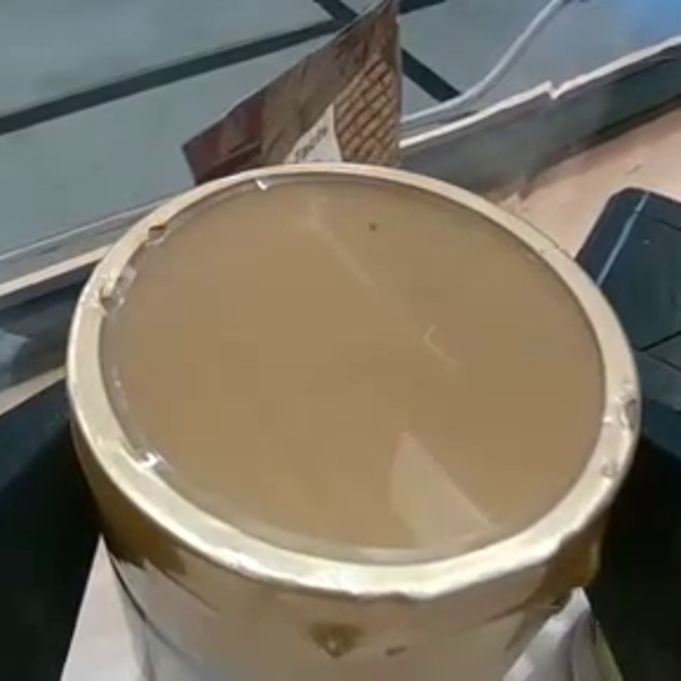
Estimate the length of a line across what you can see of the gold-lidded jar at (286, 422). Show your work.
Real span ≈ 5.8 cm
Edge pixels: (76, 422), (637, 422)
Span in pixels = 637 − 76 = 561 px
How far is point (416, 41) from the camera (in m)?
2.079
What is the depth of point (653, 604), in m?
0.078
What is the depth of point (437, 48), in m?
2.050
